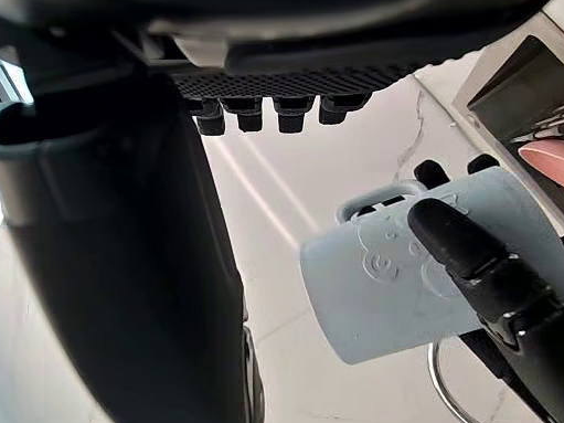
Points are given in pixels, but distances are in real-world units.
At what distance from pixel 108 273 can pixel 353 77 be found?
2.63 inches

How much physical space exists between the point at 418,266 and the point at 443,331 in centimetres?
3.1

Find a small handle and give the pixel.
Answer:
[373,199]

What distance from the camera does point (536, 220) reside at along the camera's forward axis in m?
0.144

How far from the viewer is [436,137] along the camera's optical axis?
2.199ft

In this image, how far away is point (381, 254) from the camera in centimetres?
16.4

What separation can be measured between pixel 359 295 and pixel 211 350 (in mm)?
118

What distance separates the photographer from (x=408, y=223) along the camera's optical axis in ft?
0.512

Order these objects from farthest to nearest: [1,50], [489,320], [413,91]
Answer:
[413,91] > [489,320] > [1,50]

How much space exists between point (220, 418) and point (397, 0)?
7.3 cm

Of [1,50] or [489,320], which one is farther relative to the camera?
[489,320]

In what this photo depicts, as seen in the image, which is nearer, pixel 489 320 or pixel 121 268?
pixel 121 268

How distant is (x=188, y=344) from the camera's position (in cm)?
5.5

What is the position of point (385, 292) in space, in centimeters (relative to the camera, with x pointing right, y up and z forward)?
(4.8, -3.8, 16.2)

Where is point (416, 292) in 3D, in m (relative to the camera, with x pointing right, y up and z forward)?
(0.061, -0.037, 0.159)

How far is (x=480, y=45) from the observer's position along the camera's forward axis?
57mm

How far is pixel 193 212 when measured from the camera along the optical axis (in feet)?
0.179

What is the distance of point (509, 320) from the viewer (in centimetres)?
12.7
